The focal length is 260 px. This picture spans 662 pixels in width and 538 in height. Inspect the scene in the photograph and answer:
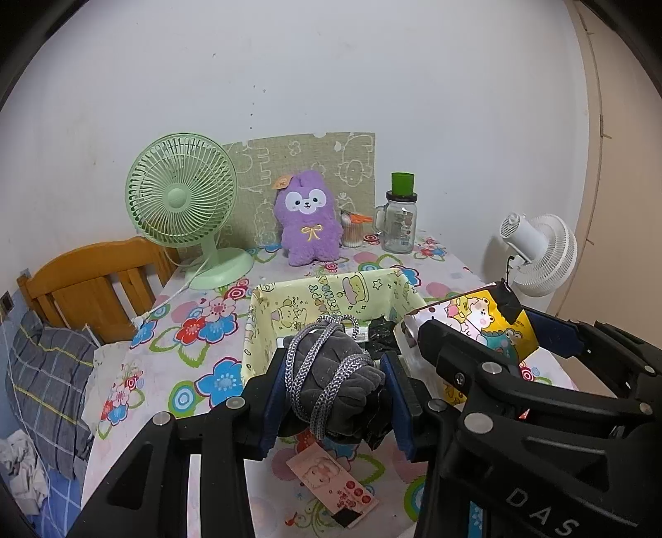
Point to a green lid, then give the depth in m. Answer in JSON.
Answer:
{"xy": [403, 184], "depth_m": 0.506}

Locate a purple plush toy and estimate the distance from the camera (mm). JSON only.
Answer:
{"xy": [308, 223], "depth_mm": 527}

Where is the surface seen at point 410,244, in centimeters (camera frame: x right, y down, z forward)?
(17.9, -10.5, 57.3)

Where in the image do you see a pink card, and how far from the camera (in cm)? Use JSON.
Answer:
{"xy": [331, 484], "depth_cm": 18.7}

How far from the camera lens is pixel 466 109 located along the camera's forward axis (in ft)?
1.715

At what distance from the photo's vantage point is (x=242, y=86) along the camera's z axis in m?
0.425

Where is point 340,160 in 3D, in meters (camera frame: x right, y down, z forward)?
(0.015, -0.319, 0.576)

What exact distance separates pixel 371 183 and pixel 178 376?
0.605m

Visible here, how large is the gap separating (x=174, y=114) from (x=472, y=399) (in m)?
0.723

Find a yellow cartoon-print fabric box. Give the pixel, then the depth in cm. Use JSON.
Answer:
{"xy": [326, 294], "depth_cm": 33.0}

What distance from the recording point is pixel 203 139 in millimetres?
326

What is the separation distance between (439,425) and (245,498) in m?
0.059

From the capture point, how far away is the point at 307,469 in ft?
0.660

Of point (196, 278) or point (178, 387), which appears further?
point (196, 278)

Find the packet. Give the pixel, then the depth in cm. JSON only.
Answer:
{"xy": [484, 323], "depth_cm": 11.7}

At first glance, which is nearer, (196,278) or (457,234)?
(196,278)

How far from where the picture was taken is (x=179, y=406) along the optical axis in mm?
263

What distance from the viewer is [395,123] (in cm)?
53.9

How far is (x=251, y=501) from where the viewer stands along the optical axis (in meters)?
0.174

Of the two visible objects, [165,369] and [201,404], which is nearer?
[201,404]

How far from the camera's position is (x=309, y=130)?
0.522 m

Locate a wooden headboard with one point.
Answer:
[86,285]

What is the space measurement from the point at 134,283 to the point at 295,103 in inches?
26.27
